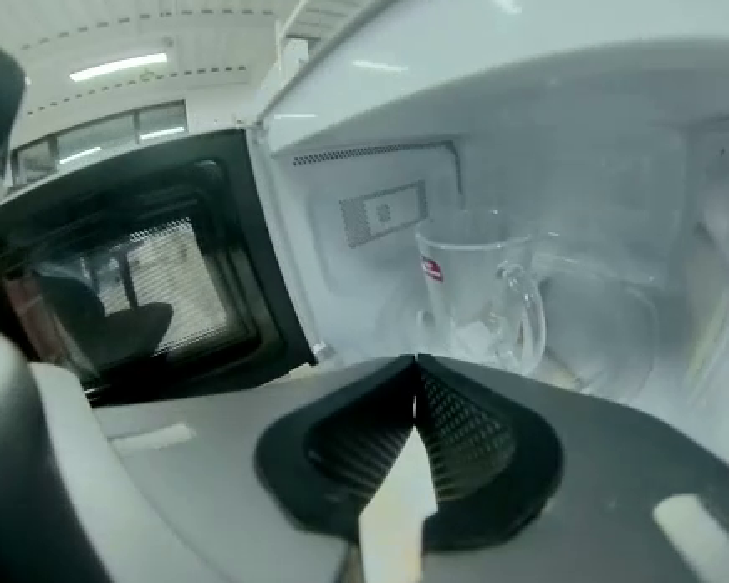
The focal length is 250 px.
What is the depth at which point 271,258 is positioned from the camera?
0.733 ft

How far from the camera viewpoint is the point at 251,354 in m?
0.253

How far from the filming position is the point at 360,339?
0.248 metres

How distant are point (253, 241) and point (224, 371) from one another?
133 mm

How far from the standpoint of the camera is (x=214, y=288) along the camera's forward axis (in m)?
0.223

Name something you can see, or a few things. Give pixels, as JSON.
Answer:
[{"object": "clear glass cup", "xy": [477, 291]}]

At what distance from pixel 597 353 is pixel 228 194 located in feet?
1.040

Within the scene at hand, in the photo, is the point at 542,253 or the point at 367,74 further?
the point at 542,253

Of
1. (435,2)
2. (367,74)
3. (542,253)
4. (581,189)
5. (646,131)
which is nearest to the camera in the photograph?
(435,2)

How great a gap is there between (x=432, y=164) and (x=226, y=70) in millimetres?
4945

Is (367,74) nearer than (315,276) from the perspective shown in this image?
Yes

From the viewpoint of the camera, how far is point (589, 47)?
18 millimetres

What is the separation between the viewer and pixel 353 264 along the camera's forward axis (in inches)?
10.94

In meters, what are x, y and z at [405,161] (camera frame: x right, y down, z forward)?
(0.044, -0.153, 0.268)

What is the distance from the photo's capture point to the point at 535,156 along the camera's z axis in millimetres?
216

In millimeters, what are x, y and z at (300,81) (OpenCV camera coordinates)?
(-37, -98, 97)

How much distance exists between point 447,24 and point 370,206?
0.247 meters

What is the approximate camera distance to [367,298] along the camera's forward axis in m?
0.282
